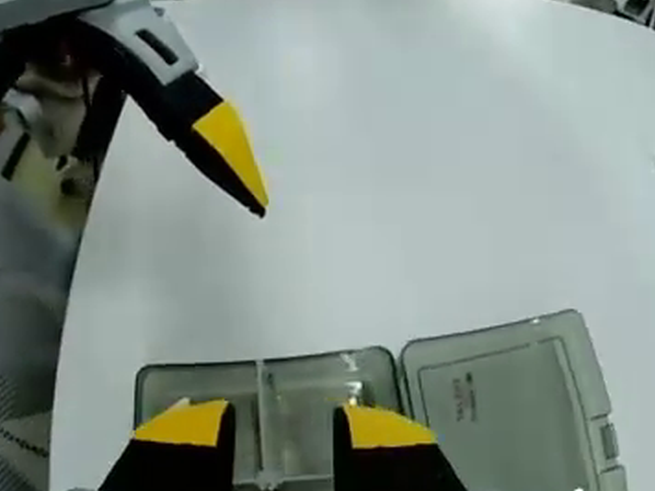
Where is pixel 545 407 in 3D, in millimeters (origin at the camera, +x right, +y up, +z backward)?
(117, -85, -170)

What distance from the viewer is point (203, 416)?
97 millimetres

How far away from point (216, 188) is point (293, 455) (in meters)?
0.20

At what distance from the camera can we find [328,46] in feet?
1.35

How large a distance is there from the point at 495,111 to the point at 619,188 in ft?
0.48

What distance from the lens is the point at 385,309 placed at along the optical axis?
0.23 m

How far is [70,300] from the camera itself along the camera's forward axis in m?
0.22

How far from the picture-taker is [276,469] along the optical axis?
170 millimetres

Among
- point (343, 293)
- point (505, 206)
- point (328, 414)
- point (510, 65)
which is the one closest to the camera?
point (328, 414)

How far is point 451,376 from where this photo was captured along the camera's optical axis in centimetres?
17.7

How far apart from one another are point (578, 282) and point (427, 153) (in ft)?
0.52

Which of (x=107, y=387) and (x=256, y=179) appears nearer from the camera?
(x=256, y=179)

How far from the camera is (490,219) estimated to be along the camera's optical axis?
0.27m

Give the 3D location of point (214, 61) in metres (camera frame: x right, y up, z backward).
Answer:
(-0.126, 0.212, -0.398)

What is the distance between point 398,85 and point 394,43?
0.329ft

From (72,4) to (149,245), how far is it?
0.17 metres

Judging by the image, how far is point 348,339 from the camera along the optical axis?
0.22 metres

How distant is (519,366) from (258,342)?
14.6cm

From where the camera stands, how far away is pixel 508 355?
18.5cm

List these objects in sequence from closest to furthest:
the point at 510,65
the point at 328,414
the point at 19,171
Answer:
the point at 328,414 → the point at 510,65 → the point at 19,171

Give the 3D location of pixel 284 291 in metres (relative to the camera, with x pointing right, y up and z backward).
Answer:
(-0.026, -0.028, -0.235)

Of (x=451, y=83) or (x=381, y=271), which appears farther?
(x=451, y=83)

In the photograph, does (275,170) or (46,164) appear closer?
(275,170)
